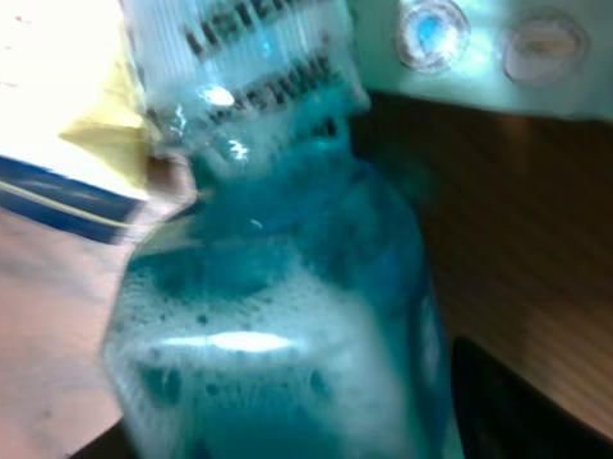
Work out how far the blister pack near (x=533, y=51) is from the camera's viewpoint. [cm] 6.5
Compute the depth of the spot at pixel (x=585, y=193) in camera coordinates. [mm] 94
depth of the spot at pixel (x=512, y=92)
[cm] 7.0
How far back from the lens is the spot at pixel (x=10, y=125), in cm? 8.0
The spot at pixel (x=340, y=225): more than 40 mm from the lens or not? Yes
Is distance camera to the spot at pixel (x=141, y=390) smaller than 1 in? No
